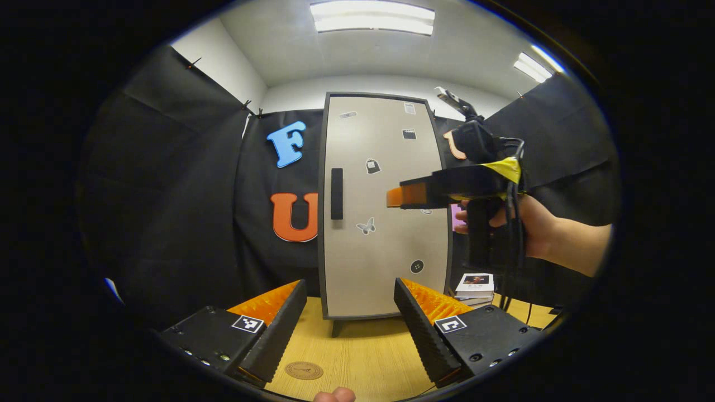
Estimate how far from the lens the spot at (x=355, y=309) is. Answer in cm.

Approx. 40.9 centimetres.

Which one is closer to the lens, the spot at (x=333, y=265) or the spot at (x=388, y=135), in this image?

The spot at (x=333, y=265).

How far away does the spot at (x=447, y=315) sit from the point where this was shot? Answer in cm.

Approx. 7.5 centimetres.

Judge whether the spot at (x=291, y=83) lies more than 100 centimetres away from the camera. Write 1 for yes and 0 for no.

1

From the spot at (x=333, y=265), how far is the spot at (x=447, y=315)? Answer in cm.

Approx. 38.6 centimetres.

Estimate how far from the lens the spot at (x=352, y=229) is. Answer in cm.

Approx. 44.7 centimetres.

